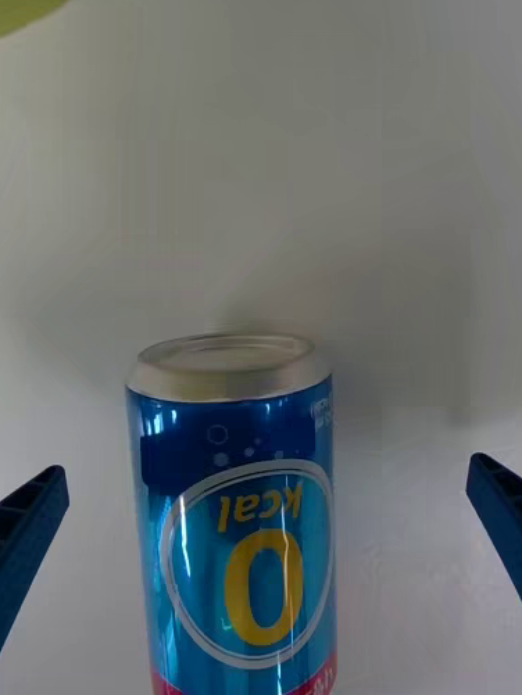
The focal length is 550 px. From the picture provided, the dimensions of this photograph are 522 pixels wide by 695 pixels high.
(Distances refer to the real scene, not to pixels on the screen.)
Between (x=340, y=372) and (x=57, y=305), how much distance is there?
9.2 cm

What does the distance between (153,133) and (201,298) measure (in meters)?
0.051

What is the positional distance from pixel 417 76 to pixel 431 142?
0.69 inches

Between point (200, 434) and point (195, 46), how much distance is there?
0.109 m

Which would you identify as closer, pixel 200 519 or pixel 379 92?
pixel 200 519

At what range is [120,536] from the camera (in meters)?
0.189

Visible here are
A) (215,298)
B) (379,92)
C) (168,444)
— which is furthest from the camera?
(215,298)

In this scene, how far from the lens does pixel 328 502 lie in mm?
137

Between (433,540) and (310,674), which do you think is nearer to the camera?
(310,674)

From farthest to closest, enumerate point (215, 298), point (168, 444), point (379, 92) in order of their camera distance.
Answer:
point (215, 298) → point (379, 92) → point (168, 444)

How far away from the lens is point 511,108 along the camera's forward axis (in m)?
0.138

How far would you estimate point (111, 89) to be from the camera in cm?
15.7

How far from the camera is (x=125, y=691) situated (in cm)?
20.3

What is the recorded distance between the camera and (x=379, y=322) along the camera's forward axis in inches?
6.16

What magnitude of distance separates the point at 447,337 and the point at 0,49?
159 millimetres

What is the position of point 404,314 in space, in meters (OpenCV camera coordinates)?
(0.041, -0.010, 0.155)

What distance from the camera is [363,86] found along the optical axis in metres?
0.144

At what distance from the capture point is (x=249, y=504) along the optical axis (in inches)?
4.77

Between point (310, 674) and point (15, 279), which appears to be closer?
point (310, 674)

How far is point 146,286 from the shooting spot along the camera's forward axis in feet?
0.550

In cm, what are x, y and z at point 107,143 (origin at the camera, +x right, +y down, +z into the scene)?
(-4.6, -6.1, 16.1)

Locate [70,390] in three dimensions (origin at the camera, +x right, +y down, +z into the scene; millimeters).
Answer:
(-63, 14, 181)

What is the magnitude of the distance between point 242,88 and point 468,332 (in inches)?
3.68
